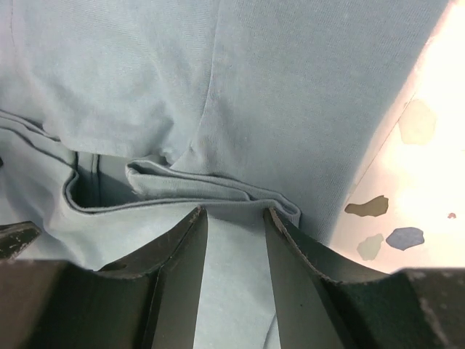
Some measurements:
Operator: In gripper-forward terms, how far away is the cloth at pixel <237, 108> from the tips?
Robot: Around 2.8 centimeters.
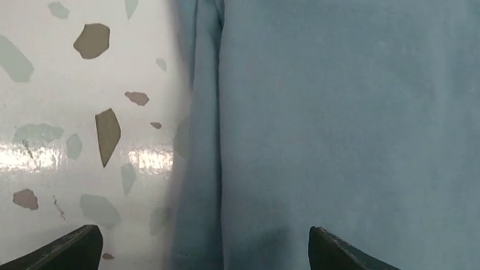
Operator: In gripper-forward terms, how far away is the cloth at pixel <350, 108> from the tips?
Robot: Around 7.3 centimeters.
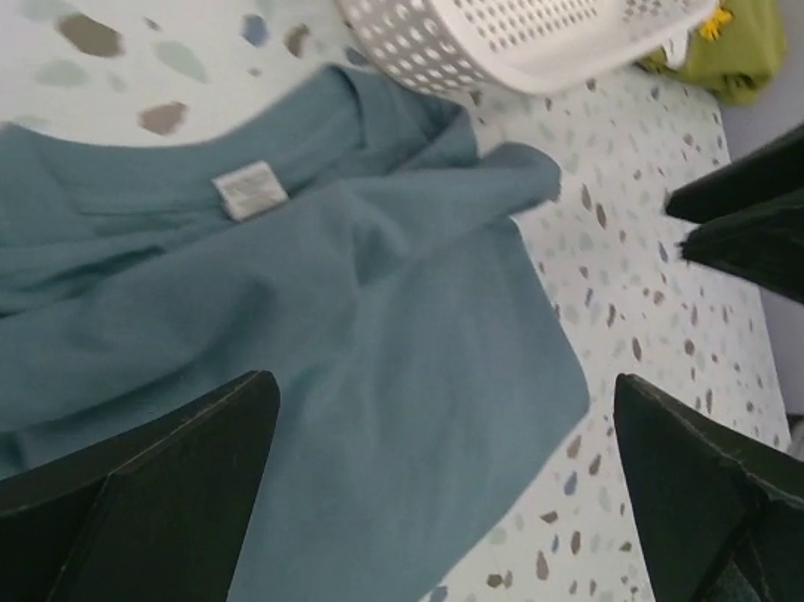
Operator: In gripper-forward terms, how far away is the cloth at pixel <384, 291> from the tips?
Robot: Around 11.2 centimeters.
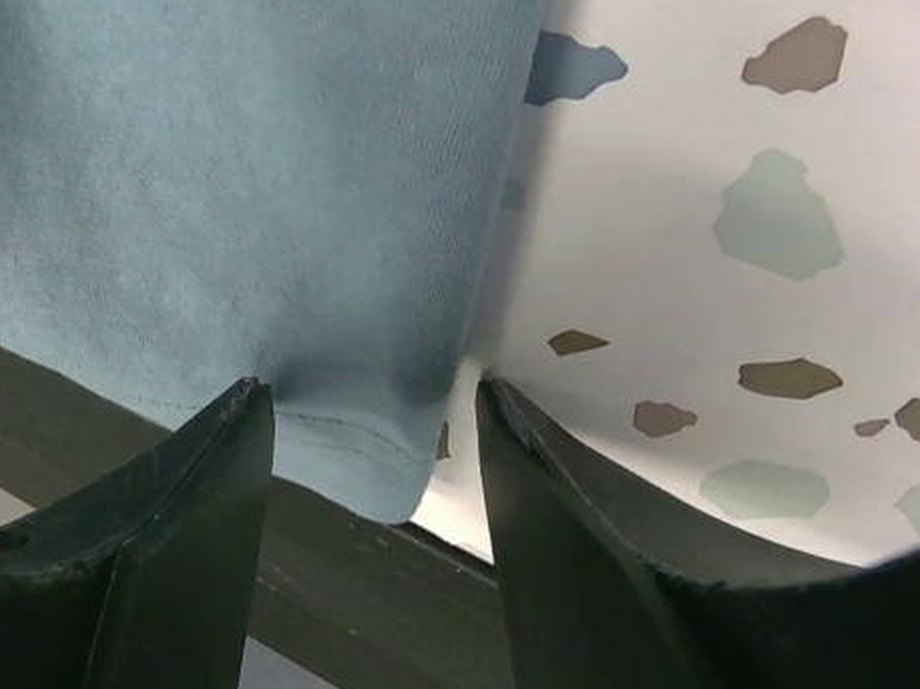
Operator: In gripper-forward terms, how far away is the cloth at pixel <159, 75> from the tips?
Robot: Around 2.9 centimeters.
